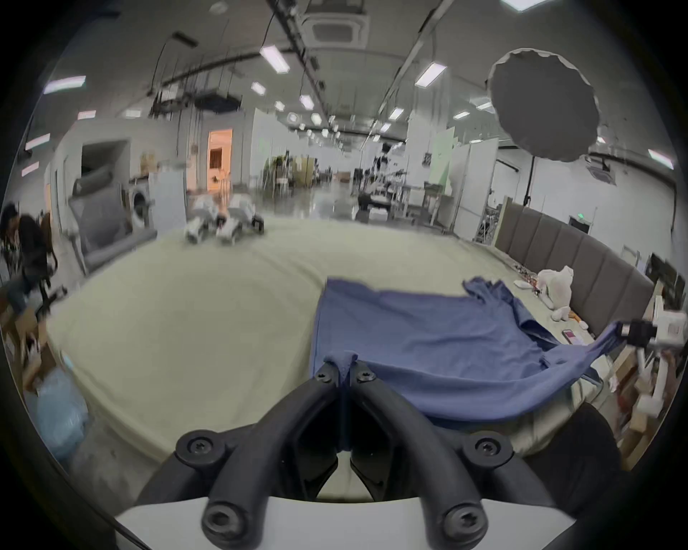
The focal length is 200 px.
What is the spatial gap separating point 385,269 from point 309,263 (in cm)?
24.0

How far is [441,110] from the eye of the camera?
4325 mm

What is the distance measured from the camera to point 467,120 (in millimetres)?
5019

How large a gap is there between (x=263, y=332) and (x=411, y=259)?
1.931 ft

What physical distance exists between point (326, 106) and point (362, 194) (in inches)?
199.97

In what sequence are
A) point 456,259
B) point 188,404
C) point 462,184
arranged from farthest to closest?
point 462,184
point 456,259
point 188,404

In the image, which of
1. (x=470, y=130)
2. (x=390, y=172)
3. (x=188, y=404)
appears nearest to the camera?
(x=188, y=404)

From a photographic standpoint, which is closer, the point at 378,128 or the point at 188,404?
the point at 188,404

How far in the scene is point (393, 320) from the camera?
0.407 metres

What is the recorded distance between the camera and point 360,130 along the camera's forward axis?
6.322 metres

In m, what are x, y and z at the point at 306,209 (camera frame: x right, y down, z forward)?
(-0.761, -1.341, 3.928)

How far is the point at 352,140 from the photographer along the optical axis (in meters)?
6.368

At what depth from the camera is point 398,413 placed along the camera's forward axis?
0.203 ft

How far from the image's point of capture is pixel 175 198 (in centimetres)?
179.2

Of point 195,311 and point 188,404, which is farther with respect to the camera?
point 195,311

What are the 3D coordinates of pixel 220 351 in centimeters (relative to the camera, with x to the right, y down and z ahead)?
(-20.7, 12.8, 28.4)

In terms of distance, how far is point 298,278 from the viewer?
52.4cm

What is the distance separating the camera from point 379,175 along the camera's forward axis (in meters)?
3.833

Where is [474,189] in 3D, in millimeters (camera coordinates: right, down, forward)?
(2059, -1365, 2598)

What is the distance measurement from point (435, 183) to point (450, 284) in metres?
3.849

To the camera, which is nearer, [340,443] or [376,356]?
[340,443]

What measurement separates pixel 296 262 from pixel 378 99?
829.6 centimetres

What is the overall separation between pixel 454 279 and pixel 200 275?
802 millimetres
